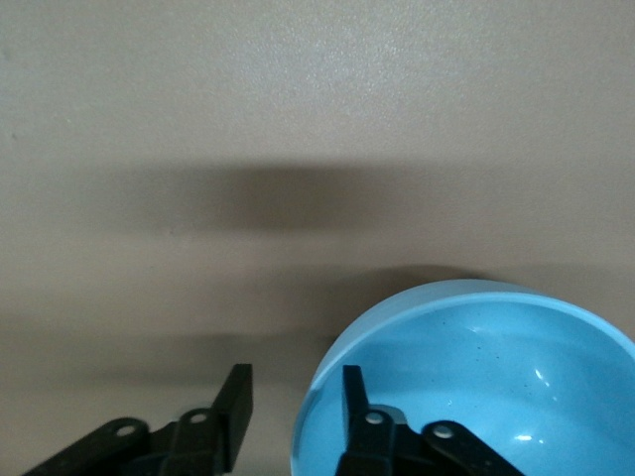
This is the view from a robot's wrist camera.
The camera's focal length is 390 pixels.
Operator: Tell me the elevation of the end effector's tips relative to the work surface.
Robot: 0.025 metres.
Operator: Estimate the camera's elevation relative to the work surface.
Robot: 0.164 metres.
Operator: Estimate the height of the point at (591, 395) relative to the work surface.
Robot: 0.029 metres.
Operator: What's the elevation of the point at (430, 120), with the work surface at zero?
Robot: 0.000 metres.
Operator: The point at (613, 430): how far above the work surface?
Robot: 0.037 metres.
